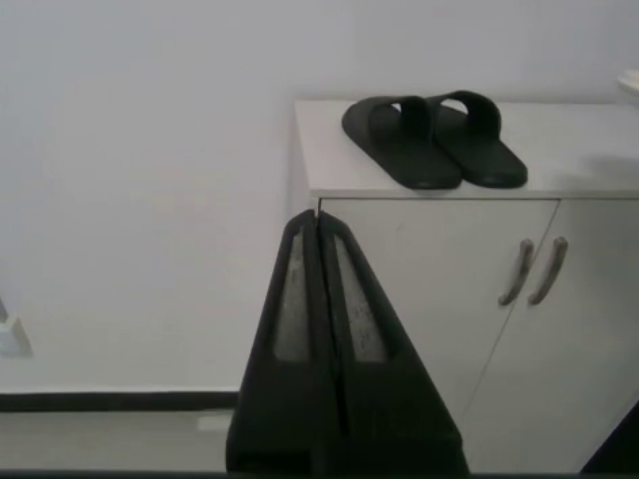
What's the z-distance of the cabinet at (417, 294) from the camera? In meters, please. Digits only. 0.494
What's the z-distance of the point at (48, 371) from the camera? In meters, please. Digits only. 0.878
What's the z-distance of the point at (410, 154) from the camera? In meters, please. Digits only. 0.451
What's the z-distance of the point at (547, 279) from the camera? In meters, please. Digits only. 0.499
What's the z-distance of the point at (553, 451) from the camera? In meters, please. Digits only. 0.741
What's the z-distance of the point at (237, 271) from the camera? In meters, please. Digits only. 0.786
